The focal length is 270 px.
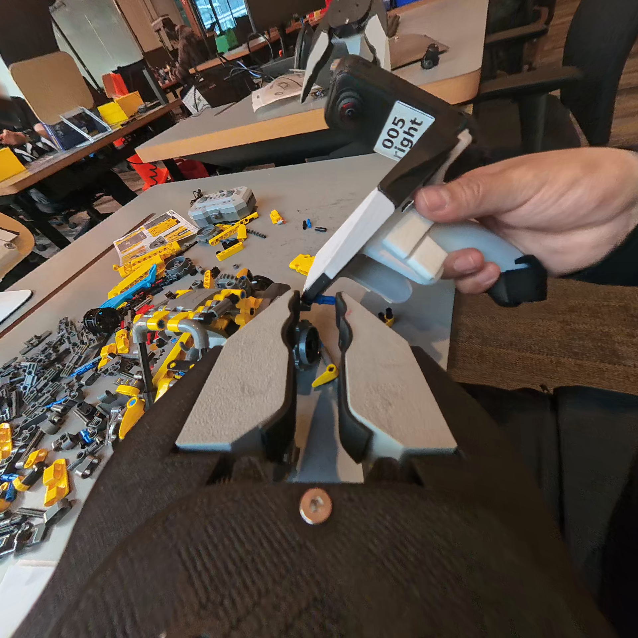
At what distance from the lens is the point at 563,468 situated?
0.213m

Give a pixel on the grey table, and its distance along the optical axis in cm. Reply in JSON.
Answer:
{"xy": [345, 193], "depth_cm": 40.4}

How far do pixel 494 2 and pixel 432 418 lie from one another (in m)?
2.738

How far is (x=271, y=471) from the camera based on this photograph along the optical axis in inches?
5.84

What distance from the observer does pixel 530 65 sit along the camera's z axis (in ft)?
6.688

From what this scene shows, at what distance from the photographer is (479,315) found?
97.9 cm

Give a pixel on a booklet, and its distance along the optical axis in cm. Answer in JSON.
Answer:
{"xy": [155, 231], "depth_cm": 49.9}

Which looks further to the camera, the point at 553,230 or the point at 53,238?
the point at 53,238

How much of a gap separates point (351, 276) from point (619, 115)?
2.590 meters

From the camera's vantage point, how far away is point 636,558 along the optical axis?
6.29 inches

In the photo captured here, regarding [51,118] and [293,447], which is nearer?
[293,447]

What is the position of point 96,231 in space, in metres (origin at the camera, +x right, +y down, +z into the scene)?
(-0.491, -0.193, 0.590)

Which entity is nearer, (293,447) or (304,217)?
(293,447)

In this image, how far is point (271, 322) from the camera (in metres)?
0.106

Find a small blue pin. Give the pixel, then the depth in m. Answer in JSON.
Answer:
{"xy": [326, 299], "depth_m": 0.148}

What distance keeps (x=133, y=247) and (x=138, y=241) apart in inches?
0.91

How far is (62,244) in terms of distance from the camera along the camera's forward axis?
165.0cm

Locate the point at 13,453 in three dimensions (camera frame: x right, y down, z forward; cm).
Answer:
(-26.7, 11.7, 23.4)

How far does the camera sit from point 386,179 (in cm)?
13.6

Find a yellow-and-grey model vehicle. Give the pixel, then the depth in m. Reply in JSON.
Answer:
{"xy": [193, 317], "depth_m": 0.156}

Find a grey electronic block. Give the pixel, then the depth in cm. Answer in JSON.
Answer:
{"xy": [222, 203], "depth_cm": 41.4}

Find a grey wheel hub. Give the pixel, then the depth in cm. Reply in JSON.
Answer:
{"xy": [306, 345], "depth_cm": 19.9}

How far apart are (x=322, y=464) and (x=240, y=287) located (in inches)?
5.40
